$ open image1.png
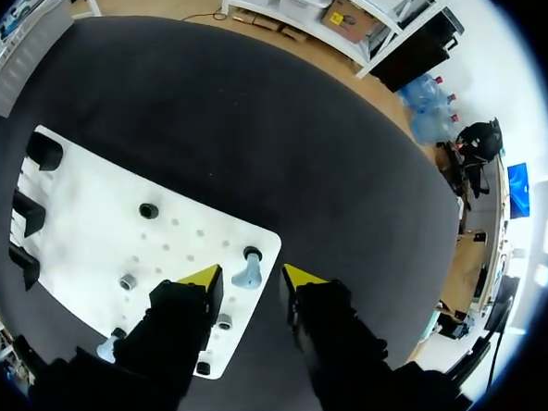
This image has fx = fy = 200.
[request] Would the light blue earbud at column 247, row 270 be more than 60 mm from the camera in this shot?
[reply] yep
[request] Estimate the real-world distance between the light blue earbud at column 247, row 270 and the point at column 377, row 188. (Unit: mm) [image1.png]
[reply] 151 mm
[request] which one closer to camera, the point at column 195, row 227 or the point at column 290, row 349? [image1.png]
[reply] the point at column 195, row 227
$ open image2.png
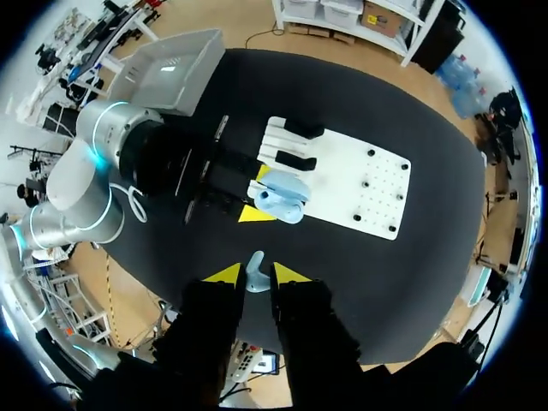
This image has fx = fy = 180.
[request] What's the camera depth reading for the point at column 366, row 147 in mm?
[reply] 283 mm
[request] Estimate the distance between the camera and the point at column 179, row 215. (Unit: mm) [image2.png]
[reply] 351 mm
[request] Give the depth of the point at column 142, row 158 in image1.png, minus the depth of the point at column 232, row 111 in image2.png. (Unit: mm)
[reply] -211 mm
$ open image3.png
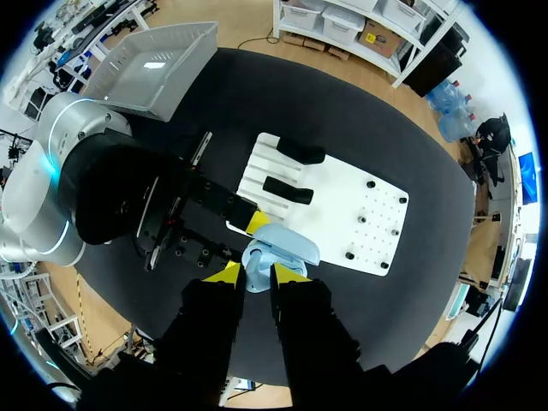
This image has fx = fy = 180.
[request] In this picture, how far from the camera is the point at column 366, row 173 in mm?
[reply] 264 mm
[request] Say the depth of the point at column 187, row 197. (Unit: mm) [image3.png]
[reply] 126 mm
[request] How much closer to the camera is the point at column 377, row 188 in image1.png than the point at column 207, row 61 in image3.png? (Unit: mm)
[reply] 110 mm
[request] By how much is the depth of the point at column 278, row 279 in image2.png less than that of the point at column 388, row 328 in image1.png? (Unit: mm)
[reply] 100 mm
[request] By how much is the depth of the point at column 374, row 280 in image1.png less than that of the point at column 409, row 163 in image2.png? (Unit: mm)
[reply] 86 mm
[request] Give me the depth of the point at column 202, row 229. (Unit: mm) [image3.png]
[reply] 270 mm
